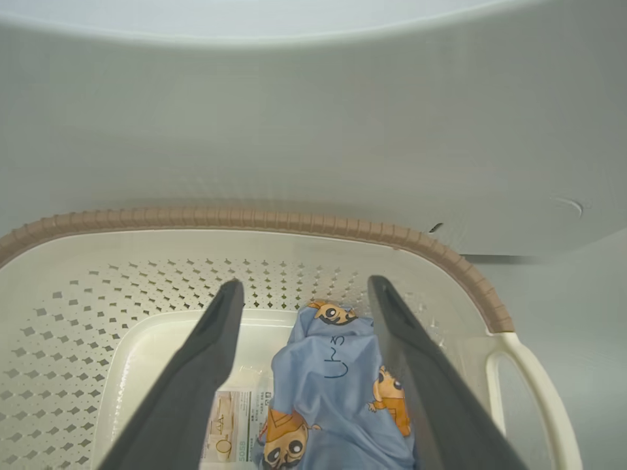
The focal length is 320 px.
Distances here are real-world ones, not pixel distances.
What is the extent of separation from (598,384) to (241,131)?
0.428m

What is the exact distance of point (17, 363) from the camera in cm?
17.0

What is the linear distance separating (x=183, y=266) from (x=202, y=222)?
0.051 meters

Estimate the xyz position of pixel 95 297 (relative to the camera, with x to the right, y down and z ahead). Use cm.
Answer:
(-14.7, 4.2, 20.6)

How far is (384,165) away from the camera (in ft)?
0.543

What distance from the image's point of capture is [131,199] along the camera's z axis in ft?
0.616

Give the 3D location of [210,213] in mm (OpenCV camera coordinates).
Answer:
(-54, -11, 166)

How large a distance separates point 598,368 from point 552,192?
26.8 cm

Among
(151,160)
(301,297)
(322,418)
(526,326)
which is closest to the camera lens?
(151,160)

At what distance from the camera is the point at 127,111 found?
4.91 inches

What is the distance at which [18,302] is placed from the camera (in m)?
0.162

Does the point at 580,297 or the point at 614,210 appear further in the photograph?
the point at 580,297

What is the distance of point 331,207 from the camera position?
20.6 cm

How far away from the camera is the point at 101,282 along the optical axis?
198 millimetres

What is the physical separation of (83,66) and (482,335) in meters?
0.216

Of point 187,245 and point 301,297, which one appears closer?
point 187,245

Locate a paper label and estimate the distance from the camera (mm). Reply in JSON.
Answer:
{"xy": [228, 424], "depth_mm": 247}

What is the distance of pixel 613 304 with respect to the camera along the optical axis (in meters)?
0.371

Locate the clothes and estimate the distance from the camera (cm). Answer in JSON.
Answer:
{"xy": [333, 385], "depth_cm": 20.9}

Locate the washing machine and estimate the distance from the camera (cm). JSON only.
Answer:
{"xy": [301, 130], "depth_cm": 13.8}
